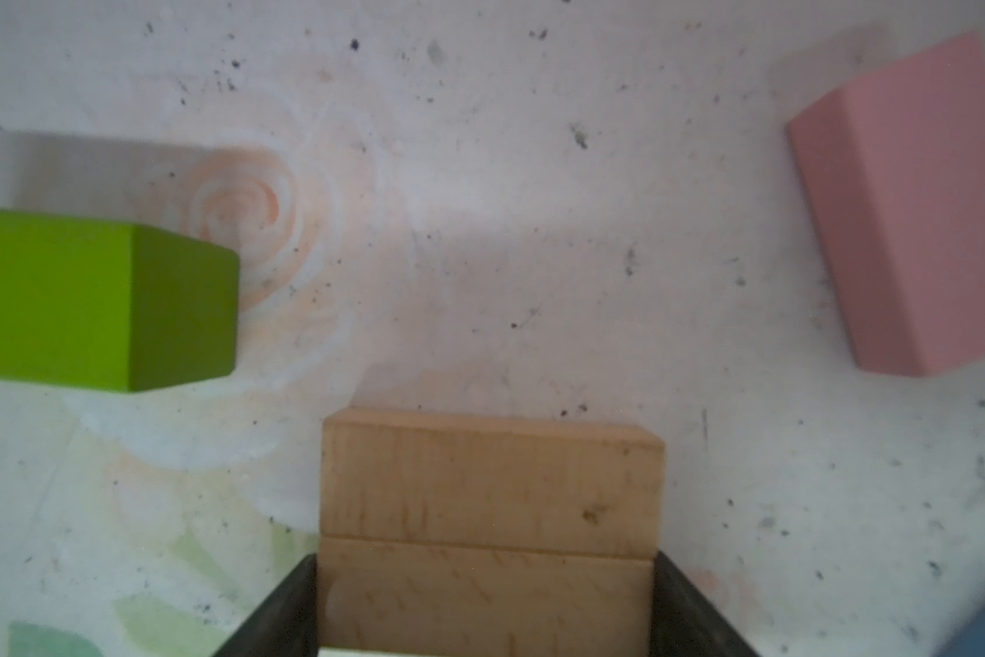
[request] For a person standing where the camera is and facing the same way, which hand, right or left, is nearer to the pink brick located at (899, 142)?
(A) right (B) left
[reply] (A)
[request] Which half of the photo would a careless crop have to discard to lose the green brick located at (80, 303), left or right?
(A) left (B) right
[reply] (A)
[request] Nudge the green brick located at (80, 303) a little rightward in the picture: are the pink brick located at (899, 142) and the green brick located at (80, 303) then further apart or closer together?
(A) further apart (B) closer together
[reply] (B)
